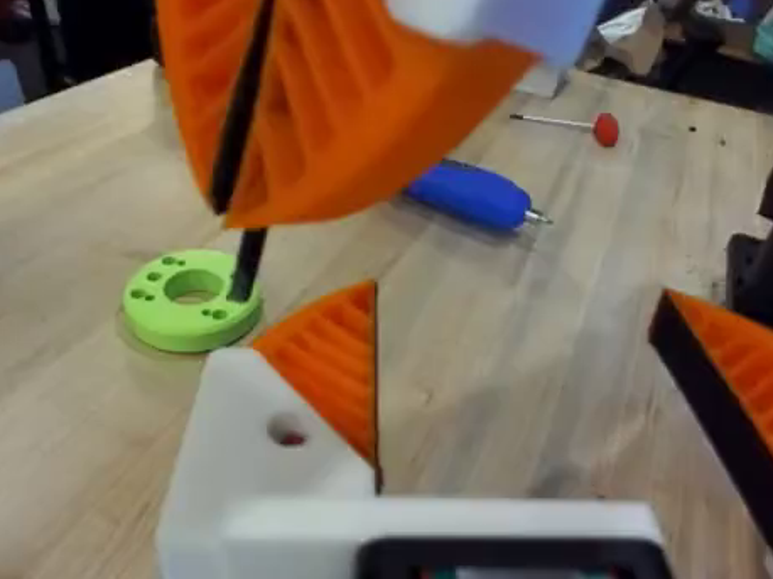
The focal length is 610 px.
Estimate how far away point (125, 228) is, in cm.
48.8
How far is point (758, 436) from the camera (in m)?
0.141
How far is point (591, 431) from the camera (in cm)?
36.8
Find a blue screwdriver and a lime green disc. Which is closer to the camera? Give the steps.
Blue screwdriver: at (463, 189), depth ≈ 51.9 cm
Lime green disc: at (181, 314), depth ≈ 38.6 cm
Depths: 38.6 < 51.9
Closer to the camera: lime green disc
